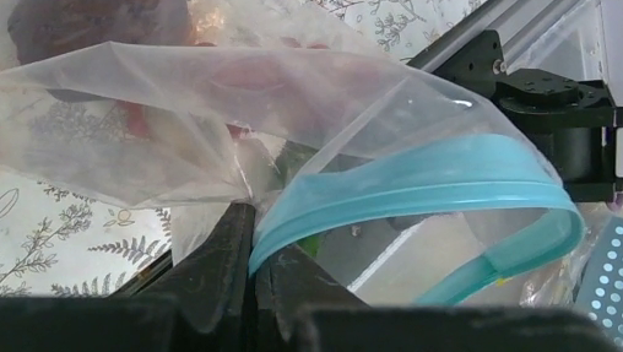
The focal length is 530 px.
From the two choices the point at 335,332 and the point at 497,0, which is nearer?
the point at 335,332

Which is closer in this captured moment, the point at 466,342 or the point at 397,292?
the point at 466,342

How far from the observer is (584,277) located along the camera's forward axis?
2.164 feet

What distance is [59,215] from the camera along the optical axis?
28.6 centimetres

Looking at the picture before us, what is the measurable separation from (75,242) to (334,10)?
239 mm

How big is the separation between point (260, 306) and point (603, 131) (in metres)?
0.334

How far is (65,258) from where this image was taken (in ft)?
0.961

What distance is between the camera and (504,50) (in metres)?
0.533

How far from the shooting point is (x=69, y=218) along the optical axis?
290 mm

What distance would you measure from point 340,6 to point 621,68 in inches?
18.19

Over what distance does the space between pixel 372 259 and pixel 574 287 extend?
0.328m

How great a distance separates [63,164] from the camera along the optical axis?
0.928ft

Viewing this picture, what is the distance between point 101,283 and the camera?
0.311 m

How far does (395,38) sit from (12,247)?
1.042ft

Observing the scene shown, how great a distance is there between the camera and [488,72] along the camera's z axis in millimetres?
467

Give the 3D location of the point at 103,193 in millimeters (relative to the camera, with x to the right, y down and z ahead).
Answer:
(-121, 10, 297)

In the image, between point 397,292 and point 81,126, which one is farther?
point 397,292

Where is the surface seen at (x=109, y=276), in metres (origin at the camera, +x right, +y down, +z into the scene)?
(-0.123, 0.061, 0.313)

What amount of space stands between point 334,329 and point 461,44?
0.490 meters

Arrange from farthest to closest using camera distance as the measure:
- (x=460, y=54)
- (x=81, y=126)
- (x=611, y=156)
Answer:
(x=460, y=54)
(x=611, y=156)
(x=81, y=126)

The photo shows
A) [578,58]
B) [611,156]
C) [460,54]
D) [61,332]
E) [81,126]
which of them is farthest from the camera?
[578,58]

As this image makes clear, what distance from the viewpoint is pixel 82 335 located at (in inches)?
1.25

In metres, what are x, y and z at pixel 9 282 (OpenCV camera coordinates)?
(-0.165, 0.058, 0.275)
